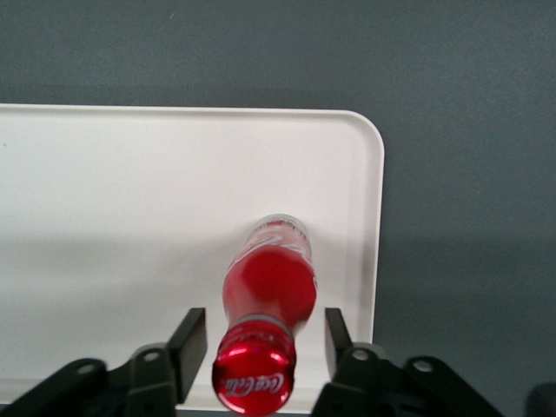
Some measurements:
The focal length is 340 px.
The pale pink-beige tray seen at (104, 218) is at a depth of 11.5 inches.
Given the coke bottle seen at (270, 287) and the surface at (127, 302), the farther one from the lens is the surface at (127, 302).
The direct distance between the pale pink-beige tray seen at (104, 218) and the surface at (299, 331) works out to 8.6 inches.
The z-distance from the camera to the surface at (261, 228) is 10.5 inches.
